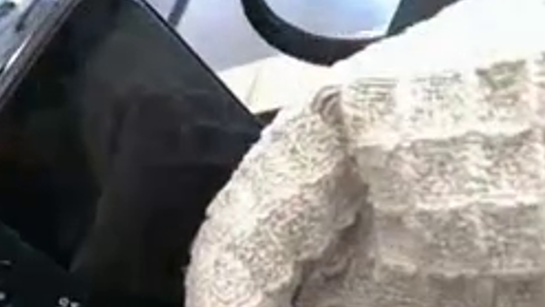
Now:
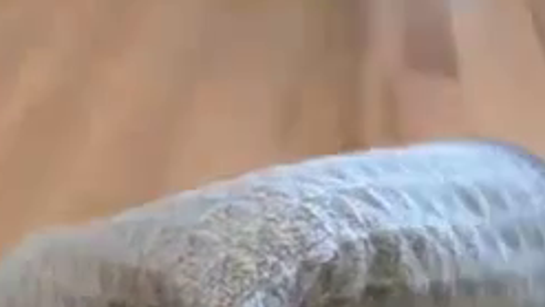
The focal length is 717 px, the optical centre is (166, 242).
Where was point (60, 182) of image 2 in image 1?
out of view
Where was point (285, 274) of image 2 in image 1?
moved
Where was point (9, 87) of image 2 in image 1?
out of view
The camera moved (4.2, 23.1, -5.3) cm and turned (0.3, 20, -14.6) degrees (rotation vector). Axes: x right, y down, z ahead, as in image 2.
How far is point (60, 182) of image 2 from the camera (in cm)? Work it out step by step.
Match in image 1: out of view, so can't triangulate
Depth ≈ 32.5 cm
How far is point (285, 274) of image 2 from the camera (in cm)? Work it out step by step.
Match in image 1: it moved, so can't triangulate
Depth ≈ 9.8 cm
